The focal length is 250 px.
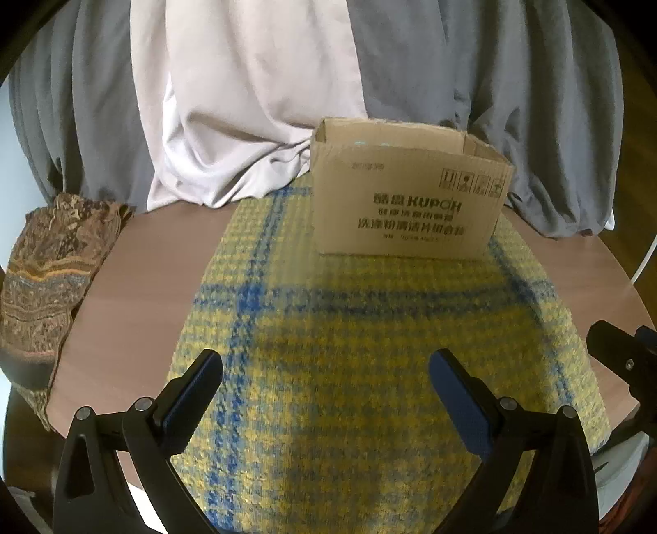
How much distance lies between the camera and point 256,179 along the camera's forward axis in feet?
1.462

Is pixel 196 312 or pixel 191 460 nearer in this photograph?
pixel 191 460

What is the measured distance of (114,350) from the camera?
234 mm

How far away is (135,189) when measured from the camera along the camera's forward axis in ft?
1.647

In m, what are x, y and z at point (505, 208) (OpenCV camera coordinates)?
(0.385, -0.150, 0.435)

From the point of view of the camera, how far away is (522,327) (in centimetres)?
23.3

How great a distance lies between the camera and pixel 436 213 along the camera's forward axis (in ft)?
0.868

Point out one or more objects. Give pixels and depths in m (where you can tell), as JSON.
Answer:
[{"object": "folded brown patterned fabric", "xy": [45, 283]}, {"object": "round brown table", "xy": [156, 263], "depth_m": 0.345}, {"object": "open cardboard box", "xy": [406, 193], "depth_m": 0.252}]

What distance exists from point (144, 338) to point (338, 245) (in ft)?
0.901

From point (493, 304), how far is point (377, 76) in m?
0.454

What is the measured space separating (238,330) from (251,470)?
0.471 ft

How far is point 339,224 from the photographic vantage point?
289 millimetres

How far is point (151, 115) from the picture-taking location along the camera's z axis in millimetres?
356

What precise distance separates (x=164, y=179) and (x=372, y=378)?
1.800ft

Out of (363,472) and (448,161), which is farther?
(448,161)

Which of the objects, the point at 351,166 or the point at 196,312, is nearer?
the point at 351,166

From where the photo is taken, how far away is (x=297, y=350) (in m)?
0.236

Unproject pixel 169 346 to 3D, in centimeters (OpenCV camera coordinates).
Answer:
(-18.1, 7.8, 24.2)
